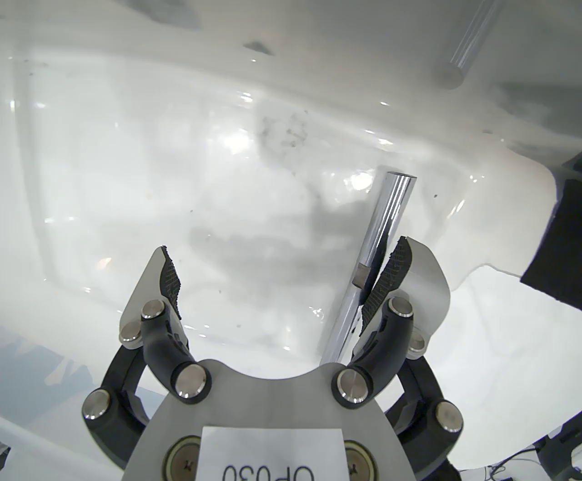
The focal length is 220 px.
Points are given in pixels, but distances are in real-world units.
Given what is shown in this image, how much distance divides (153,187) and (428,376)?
0.164m

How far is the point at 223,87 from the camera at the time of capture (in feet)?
0.347

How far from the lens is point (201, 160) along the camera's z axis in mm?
123

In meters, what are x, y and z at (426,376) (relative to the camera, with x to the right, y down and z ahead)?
(0.053, 0.050, 0.075)

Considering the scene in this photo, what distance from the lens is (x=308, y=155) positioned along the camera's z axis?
0.379ft

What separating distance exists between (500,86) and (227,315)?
0.213 metres

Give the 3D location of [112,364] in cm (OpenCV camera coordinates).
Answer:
(-5.8, 4.5, 7.6)

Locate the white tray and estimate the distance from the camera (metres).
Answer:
[114,182], 0.135 metres

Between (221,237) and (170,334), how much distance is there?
0.075 m

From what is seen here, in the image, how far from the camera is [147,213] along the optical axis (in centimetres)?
14.2

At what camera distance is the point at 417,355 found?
7.8cm

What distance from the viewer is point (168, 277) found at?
10.4cm

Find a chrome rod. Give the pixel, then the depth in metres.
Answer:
(384, 227), 0.121 metres

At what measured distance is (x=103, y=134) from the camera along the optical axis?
0.123 meters

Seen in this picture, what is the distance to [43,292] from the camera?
0.614 ft

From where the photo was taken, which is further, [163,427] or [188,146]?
[188,146]

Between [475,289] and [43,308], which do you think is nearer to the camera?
[475,289]

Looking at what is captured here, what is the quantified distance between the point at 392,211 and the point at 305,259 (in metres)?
0.059
